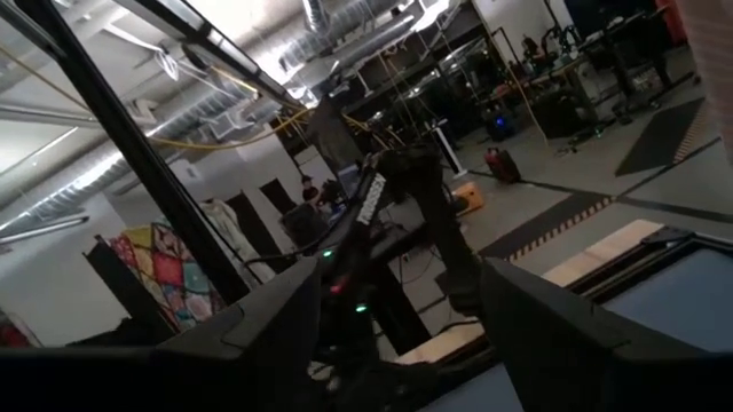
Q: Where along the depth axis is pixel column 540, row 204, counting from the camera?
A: Close to 131.2 inches.
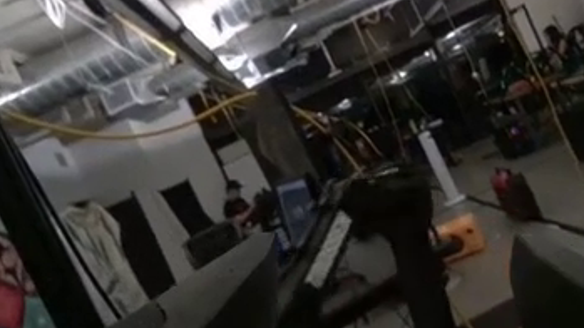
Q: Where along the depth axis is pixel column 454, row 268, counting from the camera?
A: Close to 155.8 inches.
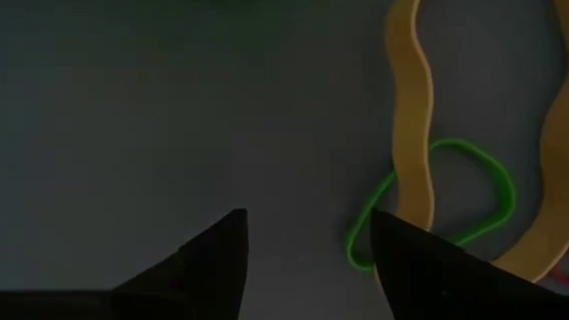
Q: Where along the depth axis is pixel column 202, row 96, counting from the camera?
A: Close to 4.6 inches.
